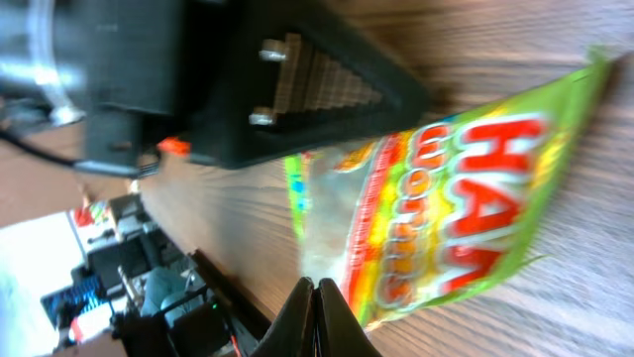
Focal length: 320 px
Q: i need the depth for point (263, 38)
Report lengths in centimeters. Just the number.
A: 9.6
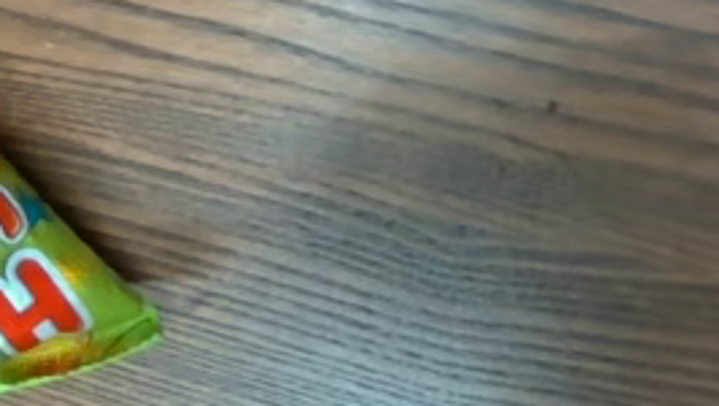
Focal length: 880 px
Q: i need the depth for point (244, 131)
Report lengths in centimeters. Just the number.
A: 20.9
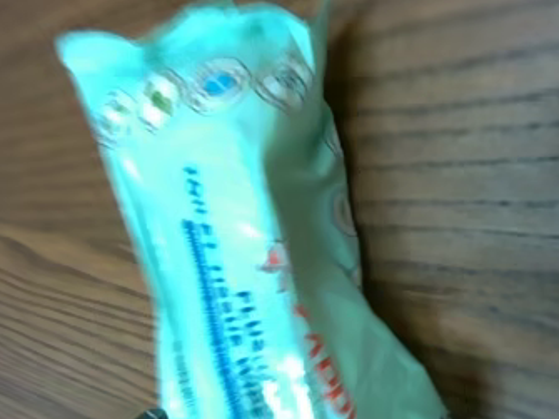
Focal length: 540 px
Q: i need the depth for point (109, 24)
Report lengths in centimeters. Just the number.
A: 18.8
